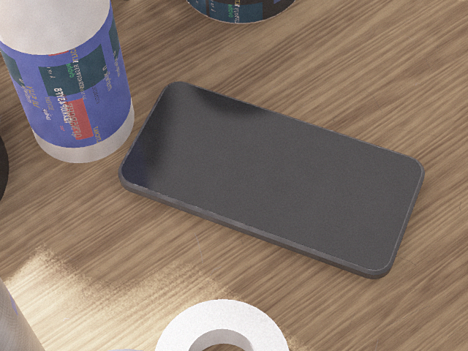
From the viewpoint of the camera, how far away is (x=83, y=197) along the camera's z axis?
454 millimetres

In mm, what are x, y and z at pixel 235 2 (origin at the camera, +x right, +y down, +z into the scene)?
(1, -95, 488)

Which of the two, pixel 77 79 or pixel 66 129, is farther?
pixel 66 129

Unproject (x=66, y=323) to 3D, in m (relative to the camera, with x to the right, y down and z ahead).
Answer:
(-0.079, 0.070, 0.419)

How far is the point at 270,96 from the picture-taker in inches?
19.00

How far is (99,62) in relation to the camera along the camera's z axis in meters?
0.406

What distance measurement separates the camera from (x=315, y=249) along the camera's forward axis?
1.400ft

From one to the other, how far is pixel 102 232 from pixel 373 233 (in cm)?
13.3

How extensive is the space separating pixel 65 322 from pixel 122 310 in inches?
1.07

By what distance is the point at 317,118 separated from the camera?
0.475 metres

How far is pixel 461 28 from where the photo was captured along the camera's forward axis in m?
0.503

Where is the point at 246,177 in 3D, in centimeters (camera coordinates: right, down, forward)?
(0.6, 0.1, 44.8)

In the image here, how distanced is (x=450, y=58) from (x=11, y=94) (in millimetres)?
243

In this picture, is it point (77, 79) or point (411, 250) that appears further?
point (411, 250)

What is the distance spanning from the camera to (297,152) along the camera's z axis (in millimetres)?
454

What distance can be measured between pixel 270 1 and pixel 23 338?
9.63 inches

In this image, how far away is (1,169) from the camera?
44.8cm

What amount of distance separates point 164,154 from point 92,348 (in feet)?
0.344

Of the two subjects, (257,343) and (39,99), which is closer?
(257,343)

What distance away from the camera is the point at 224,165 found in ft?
1.482

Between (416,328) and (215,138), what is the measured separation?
0.454ft
